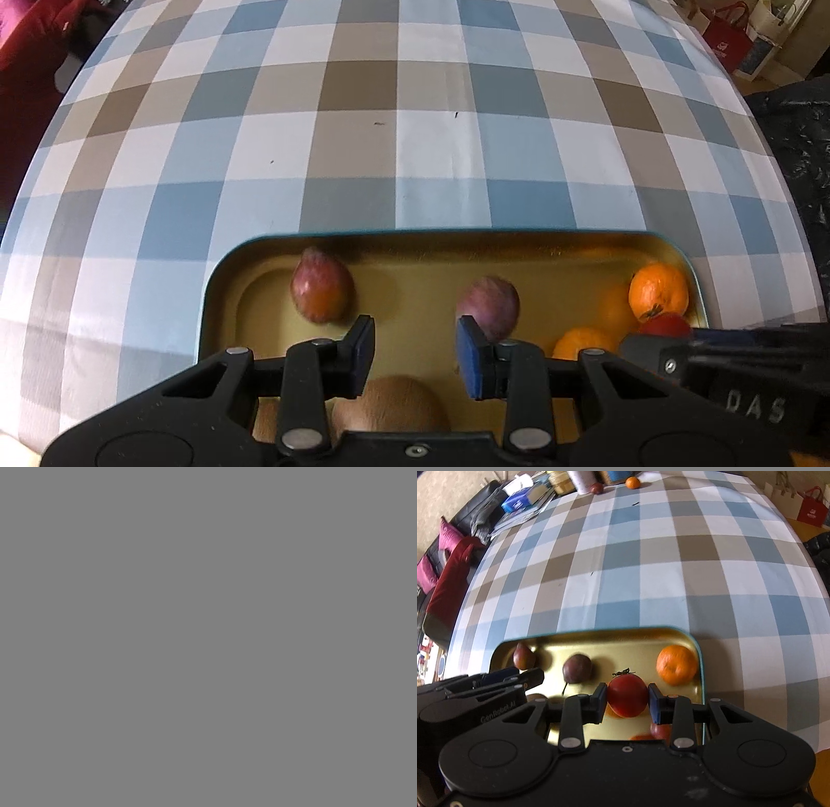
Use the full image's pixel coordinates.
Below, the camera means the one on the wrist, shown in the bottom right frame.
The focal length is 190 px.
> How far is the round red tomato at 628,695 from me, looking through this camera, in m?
~0.128 m
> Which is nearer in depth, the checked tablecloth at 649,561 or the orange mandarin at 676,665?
the orange mandarin
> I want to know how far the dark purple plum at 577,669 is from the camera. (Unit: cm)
~22.2 cm
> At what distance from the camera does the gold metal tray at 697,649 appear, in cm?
~19.3 cm
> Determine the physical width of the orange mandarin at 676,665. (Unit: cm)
~4.6 cm
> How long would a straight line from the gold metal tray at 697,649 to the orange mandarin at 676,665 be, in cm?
~2.8 cm
